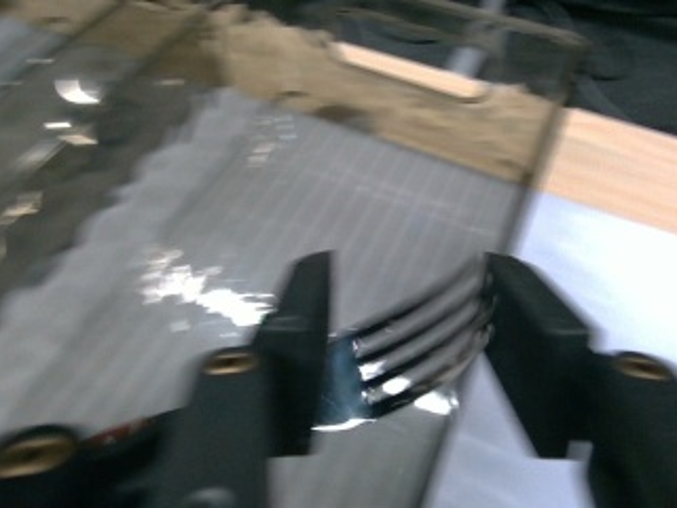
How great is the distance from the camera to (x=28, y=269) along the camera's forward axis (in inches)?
8.31

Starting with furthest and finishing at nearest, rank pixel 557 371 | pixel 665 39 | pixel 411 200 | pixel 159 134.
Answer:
pixel 665 39
pixel 159 134
pixel 411 200
pixel 557 371

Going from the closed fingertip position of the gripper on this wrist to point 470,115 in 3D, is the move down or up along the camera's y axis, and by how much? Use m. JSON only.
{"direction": "up", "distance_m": 0.077}

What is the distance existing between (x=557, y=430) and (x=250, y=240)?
0.569ft

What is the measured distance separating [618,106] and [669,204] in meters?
1.18

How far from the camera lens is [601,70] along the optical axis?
1.28 meters

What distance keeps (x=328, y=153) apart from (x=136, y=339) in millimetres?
131

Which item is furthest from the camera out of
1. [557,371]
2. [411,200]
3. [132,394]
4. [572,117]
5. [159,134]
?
[572,117]

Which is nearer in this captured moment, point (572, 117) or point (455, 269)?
point (455, 269)

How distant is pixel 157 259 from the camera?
0.22 m

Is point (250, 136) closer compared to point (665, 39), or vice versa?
point (250, 136)

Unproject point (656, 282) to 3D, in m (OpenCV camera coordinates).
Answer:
(0.142, 0.013, 0.198)

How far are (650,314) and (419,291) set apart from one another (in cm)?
9.9

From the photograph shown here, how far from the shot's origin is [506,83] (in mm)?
211

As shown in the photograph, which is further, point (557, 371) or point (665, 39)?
point (665, 39)

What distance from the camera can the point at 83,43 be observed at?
0.20 meters

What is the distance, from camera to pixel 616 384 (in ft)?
0.20

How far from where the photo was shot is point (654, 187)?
0.24 m

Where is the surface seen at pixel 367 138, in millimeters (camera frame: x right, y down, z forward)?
(16, -64, 254)

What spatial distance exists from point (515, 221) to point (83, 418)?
206 millimetres

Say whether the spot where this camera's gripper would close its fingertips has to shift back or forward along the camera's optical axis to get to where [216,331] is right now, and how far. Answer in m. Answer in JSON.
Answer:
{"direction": "forward", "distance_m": 0.087}

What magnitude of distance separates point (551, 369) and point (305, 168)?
0.19 m

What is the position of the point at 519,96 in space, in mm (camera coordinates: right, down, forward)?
(85, -74, 211)

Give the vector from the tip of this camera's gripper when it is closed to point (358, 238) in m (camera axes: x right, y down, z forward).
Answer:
(-0.005, -0.014, 0.109)

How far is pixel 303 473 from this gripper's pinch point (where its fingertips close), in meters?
0.10

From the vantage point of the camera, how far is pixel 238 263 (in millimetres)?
216

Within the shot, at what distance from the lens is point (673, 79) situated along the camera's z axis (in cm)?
124.8
